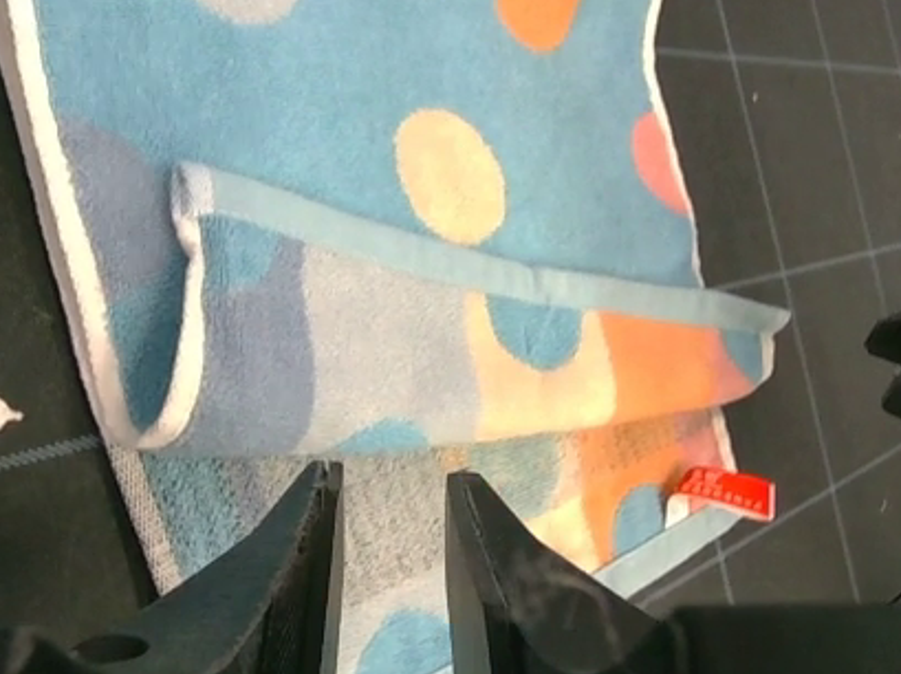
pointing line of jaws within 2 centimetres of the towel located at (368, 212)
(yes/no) no
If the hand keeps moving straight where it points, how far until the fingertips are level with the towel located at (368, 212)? 122 millimetres
